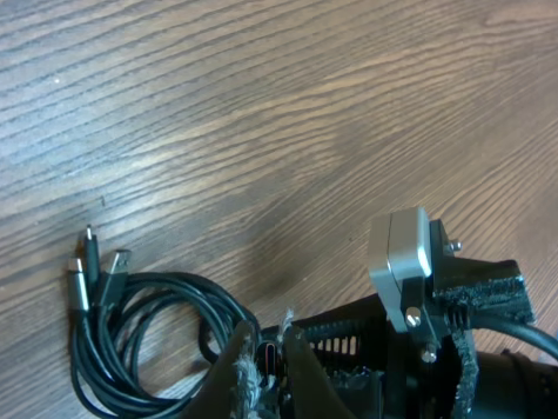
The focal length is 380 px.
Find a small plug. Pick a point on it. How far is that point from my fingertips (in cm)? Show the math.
Where the fingertips would meet: at (272, 343), depth ≈ 9.5 cm
Small plug: at (78, 281), depth ≈ 21.8 cm
Forward = object depth - fingertip depth = 21.8 - 9.5 = 12.3 cm
Right of the fingertips ≈ -11.3 cm
Down from the fingertips ≈ 0.9 cm
Distance = sqrt(forward^2 + right^2 + down^2) = sqrt(12.3^2 + (-11.3)^2 + 0.9^2) = 16.7 cm
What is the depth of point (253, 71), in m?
0.291
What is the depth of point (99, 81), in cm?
23.5
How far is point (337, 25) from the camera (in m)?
0.335
